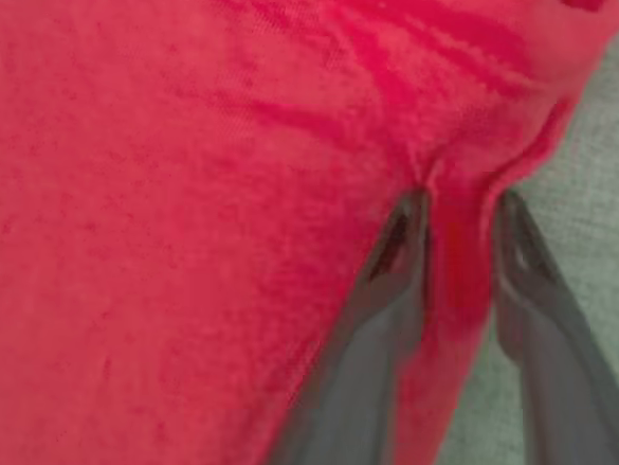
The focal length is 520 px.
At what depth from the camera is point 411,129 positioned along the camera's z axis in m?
0.085

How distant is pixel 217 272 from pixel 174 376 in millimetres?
19

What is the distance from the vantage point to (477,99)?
0.265 ft

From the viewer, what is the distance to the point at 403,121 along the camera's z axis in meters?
0.085

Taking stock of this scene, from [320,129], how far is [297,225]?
1.7cm

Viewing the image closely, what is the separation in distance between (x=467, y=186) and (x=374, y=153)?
0.017 metres

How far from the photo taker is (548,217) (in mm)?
81

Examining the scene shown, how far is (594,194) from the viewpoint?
0.079m

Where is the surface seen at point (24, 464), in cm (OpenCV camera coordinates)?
(-4.7, 3.9, 10.6)

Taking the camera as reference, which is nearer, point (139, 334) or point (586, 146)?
point (586, 146)

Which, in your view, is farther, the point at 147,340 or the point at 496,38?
the point at 147,340

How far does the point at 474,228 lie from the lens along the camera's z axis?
8.5 centimetres

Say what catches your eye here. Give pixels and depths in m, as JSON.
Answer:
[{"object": "shirt", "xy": [94, 171], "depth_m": 0.099}]

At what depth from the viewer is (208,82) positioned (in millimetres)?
93

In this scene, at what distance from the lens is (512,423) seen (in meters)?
0.089

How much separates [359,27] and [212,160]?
0.034 meters

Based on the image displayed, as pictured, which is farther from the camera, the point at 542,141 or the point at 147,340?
the point at 147,340

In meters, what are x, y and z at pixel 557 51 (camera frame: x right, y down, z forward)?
(0.040, -0.030, 0.077)
